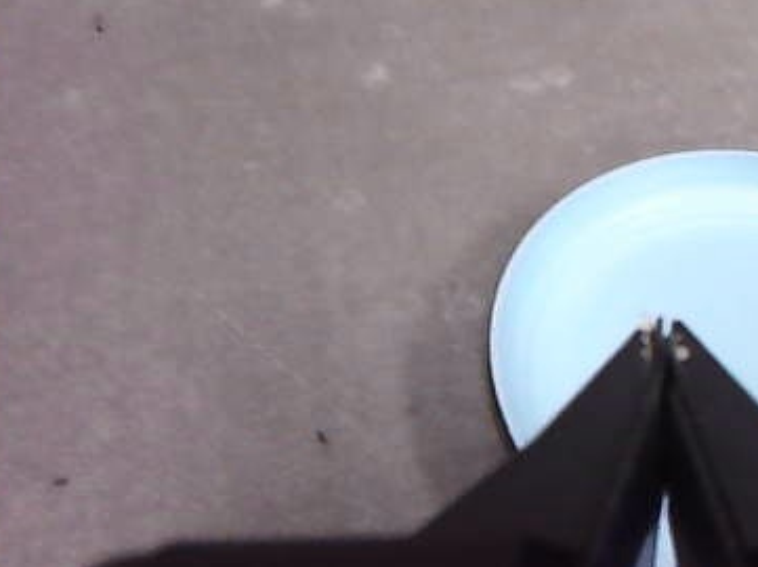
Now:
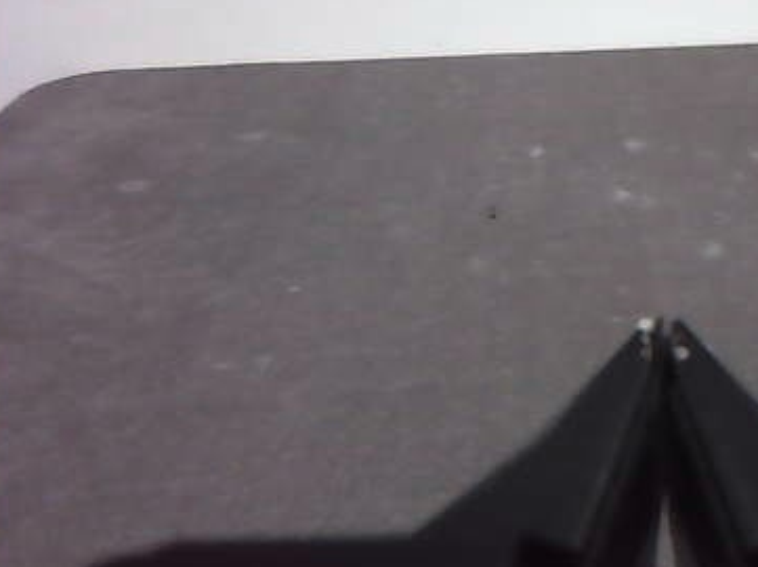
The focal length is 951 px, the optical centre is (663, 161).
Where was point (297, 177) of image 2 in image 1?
out of view
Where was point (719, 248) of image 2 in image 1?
[384, 72]
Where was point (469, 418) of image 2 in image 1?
[52, 306]
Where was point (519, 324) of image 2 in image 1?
[126, 177]
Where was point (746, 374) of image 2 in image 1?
[399, 229]
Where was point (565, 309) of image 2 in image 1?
[188, 155]
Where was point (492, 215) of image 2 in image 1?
[99, 28]
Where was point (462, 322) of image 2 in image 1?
[51, 177]
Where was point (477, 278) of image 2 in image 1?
[74, 116]
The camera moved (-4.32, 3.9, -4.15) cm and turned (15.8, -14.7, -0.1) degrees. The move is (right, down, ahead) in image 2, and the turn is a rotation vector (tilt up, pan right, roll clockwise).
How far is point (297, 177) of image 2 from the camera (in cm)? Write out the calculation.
Same point in image 1: out of view, so can't triangulate
Estimated depth ≈ 58.4 cm
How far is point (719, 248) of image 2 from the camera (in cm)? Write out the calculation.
Same point in image 1: (384, 72)
Lens distortion: small
Corrected for the turn = (384, 72) rotated by (-15.8, 14.7, 0.1) degrees = (635, 336)
Shift in y = 336 − 248 = 88 px
Pixels from centre = 336 − 161 = 175 px
Depth = (focal length × move down − pixels from centre × move ahead) / shift = (951 × 3.9 − 175 × (-4.15)) / 88 = (3708.9 − (-726.25)) / 88 = 4435.15 / 88 = 50.4 cm
